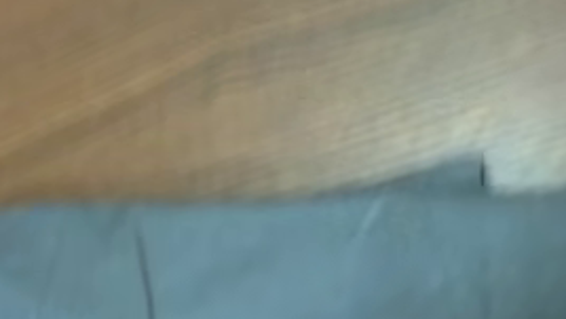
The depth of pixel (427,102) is 285 mm.
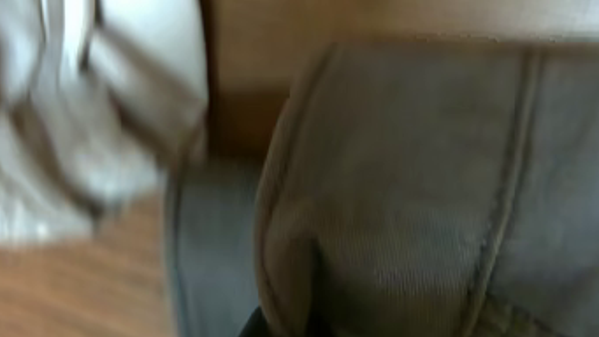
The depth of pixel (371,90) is 126 mm.
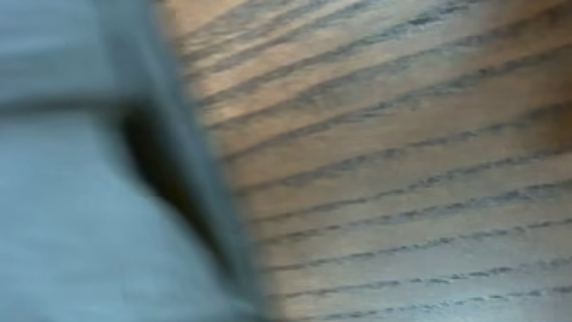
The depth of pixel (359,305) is 156 mm.
